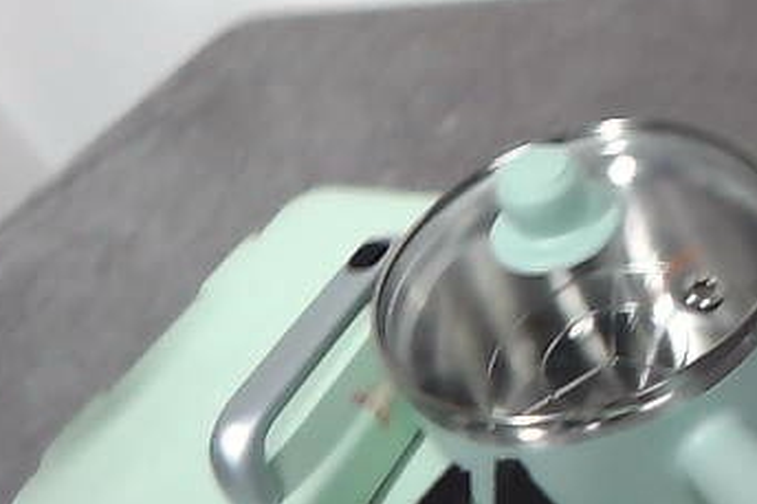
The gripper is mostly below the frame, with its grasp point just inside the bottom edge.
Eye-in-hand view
- the lidded small steamer at pixel [606, 342] lateral offset from the gripper axis: right 0.046 metres
- the lidded small steamer at pixel [606, 342] depth value: 0.354 metres
